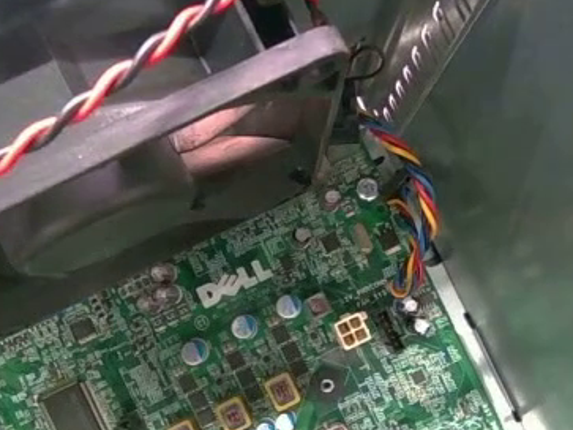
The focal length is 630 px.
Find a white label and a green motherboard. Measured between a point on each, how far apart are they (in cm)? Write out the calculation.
White label: pixel (231, 285), depth ≈ 22.0 cm
Green motherboard: pixel (240, 397), depth ≈ 21.5 cm
Offset in the image plane ≈ 3.9 cm
Depth offset = 22.0 - 21.5 = 0.5 cm
Total distance = √(offset in the image plane² + depth offset²) = √(3.9² + 0.5²) = 3.9 cm
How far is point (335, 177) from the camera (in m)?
0.222
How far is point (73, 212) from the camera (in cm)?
10.6
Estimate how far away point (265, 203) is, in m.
0.164
